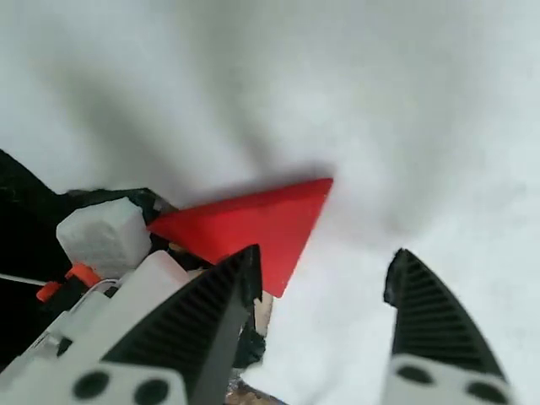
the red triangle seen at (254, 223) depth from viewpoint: 161 millimetres
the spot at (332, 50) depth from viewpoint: 109 millimetres
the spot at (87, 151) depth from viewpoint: 181 millimetres
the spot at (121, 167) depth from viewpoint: 179 millimetres
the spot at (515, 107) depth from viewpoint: 100 millimetres
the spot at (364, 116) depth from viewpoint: 118 millimetres
